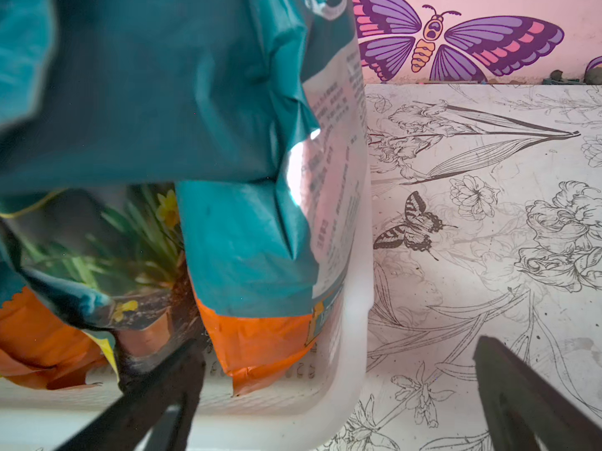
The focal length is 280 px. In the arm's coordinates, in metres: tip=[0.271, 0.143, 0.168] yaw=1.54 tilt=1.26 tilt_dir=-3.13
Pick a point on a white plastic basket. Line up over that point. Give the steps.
White plastic basket: pixel (293, 415)
Where the gripper would land: (357, 399)
Gap right in the picture ≈ -0.030 m
Gap up in the picture ≈ -0.006 m
Picture right, in the arm's axes = (cos(yaw), sin(yaw)) = (cos(1.54), sin(1.54)) = (0.031, 1.000)
Picture up, in the arm's axes = (-sin(yaw), cos(yaw)) = (-1.000, 0.031)
Move = gap right × picture right + gap up × picture up = -0.030 × (0.031, 1.000) + (-0.006) × (-1.000, 0.031) = (0.005, -0.030) m
Goal = tip + move = (0.271, 0.143) + (0.005, -0.030) = (0.276, 0.113) m
Length of the move = √(0.005² + (-0.030)²) = 0.030 m
Lined up to begin with (within 0.02 m)? 0.030 ≥ 0.02, so no
